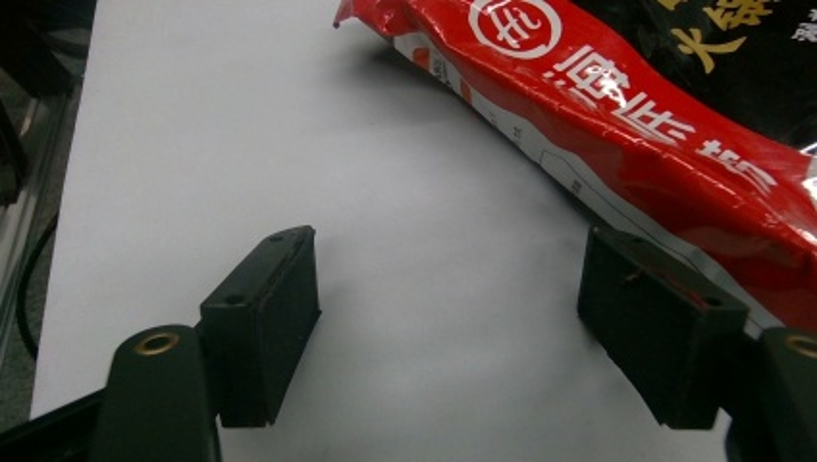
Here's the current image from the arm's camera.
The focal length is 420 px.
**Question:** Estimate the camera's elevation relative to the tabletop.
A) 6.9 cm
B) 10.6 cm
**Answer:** B

